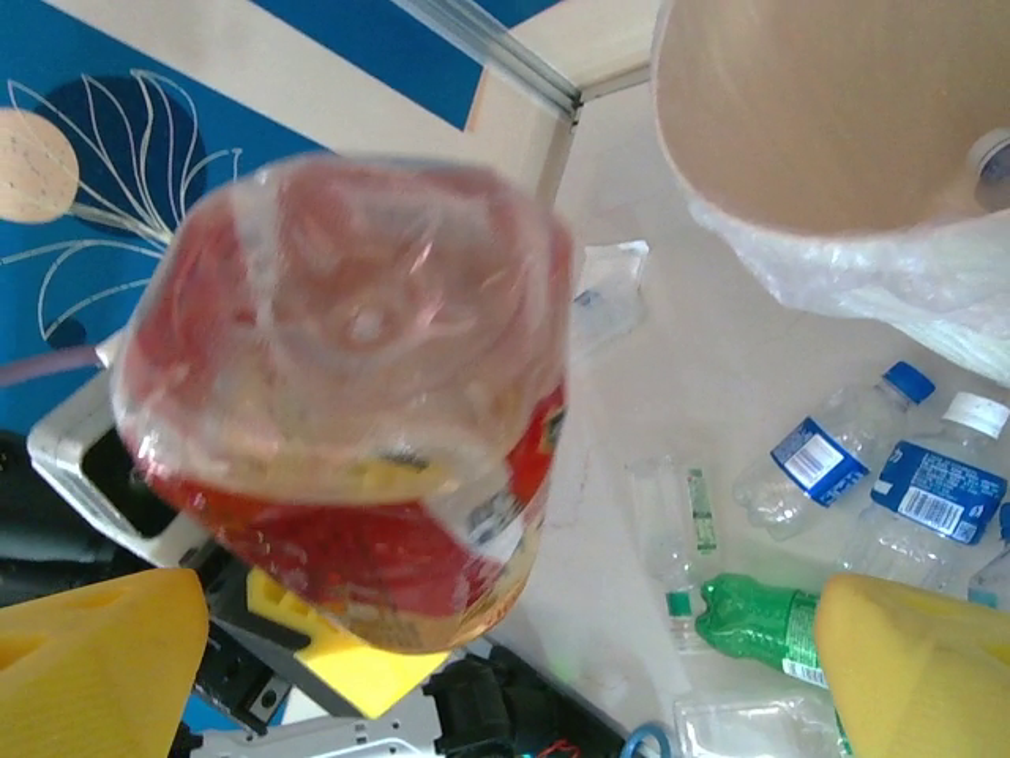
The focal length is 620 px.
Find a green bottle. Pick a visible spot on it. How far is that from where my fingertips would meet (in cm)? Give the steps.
Where the fingertips would meet: pixel (510, 600), depth ≈ 9.4 cm
Green bottle: pixel (751, 619), depth ≈ 44.3 cm
Ahead = object depth - fingertip depth = 44.3 - 9.4 = 34.9 cm
Right of the fingertips ≈ 17.8 cm
Down from the fingertips ≈ 14.0 cm
Straight-line distance = sqrt(ahead^2 + right^2 + down^2) = sqrt(34.9^2 + 17.8^2 + 14.0^2) = 41.6 cm
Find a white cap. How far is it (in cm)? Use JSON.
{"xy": [980, 414], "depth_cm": 38.4}
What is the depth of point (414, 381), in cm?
8.3
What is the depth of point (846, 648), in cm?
8.6
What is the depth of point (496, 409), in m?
0.082
